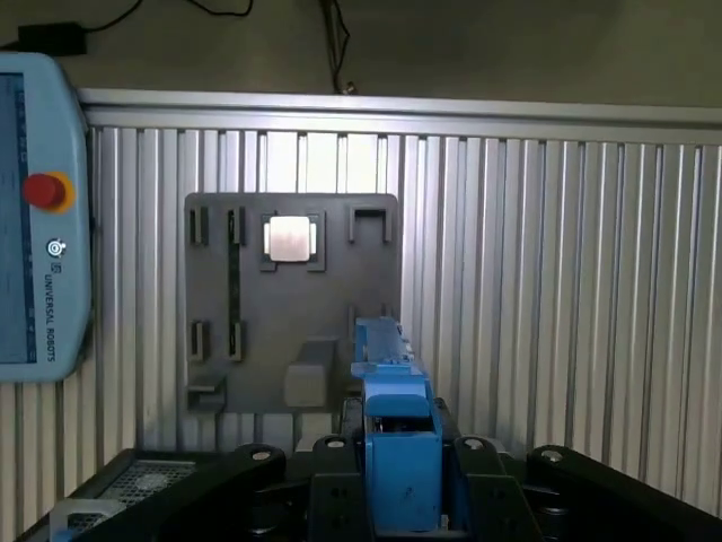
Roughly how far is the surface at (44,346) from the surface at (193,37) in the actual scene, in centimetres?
The distance is about 112.1 cm.
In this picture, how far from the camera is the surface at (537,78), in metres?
1.256 m, roughly.
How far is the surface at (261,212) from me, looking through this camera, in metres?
The camera is 0.428 m from the surface at (261,212).
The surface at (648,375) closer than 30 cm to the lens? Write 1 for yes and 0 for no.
0
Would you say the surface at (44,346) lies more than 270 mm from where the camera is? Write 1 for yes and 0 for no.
1
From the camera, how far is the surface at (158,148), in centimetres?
Maybe 43.2 cm.
